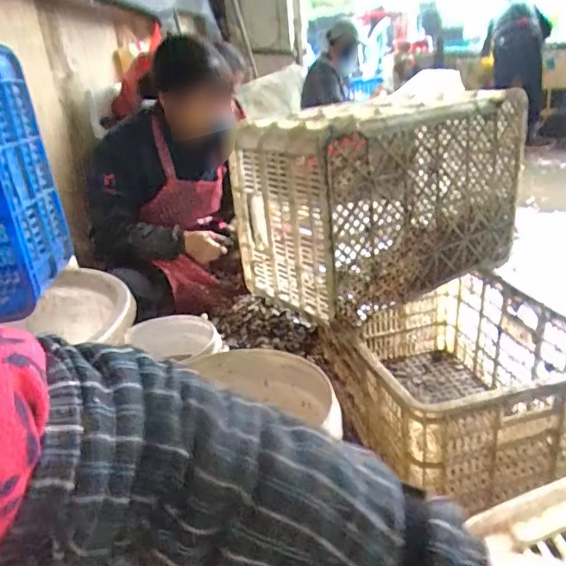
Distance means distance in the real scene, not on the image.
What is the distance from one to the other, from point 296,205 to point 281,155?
95 mm

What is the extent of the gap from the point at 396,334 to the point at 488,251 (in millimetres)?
378

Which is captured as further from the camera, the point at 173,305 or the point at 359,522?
the point at 173,305

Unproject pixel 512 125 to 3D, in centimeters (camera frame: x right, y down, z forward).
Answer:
(49.8, -34.2, 108.3)

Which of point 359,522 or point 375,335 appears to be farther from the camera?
point 375,335

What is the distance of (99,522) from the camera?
24.0 cm

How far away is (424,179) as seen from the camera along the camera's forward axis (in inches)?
38.94

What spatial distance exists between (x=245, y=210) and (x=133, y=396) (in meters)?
0.870

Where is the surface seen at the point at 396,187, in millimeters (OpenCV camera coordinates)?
(212, -178, 932)

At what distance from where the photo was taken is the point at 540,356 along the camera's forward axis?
42.06 inches

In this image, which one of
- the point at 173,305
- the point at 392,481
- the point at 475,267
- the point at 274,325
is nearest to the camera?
the point at 392,481

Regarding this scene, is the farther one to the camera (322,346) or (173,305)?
(173,305)

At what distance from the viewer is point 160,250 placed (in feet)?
4.576

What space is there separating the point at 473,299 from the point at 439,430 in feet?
2.114

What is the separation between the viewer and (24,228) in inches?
35.34

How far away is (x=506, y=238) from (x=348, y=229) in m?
0.508

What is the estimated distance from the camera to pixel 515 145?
3.656 feet

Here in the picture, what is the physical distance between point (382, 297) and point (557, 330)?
36.2 cm

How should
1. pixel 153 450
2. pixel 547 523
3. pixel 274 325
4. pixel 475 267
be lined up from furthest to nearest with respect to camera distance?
pixel 274 325
pixel 475 267
pixel 547 523
pixel 153 450

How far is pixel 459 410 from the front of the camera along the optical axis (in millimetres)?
788

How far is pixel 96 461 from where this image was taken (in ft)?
0.771

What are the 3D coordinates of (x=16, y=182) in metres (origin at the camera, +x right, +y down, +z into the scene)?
(-0.469, -0.177, 0.879)

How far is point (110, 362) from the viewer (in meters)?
0.271
